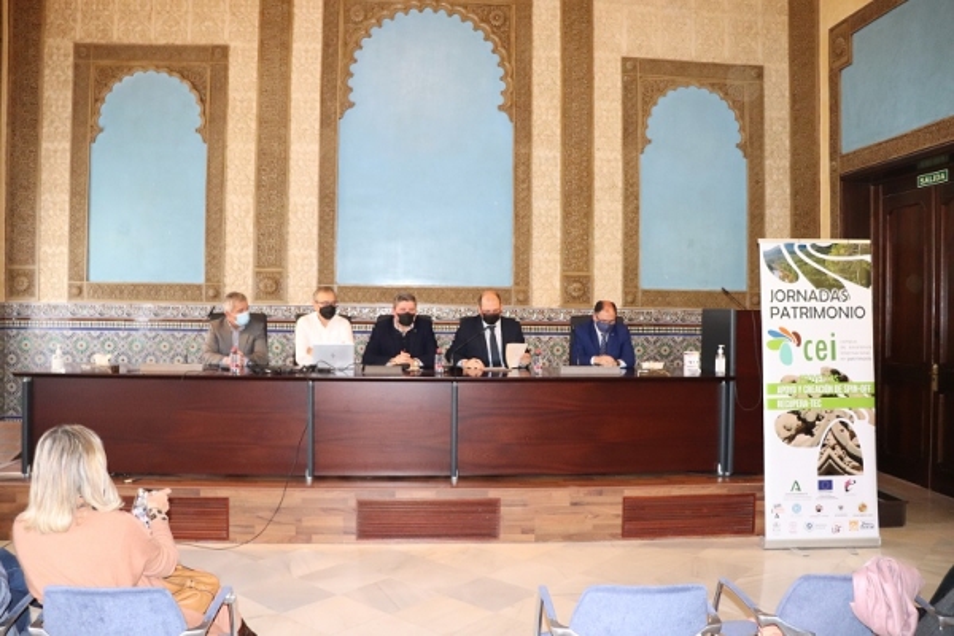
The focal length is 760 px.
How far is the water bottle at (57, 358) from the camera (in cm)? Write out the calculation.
Opposite edges: (57, 344), (57, 372)
Real size ≈ 18.0 cm
Size in pixels = 372 - 344 = 28 px
Depth = focal length · real size / size in pixels = 760 · 18.0 / 28 = 488.6 cm
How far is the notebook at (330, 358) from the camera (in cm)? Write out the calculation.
Opposite edges: (312, 357), (354, 357)
Real size ≈ 26.7 cm
Size in pixels = 354 - 312 = 42 px
Depth = focal length · real size / size in pixels = 760 · 26.7 / 42 = 483.1 cm
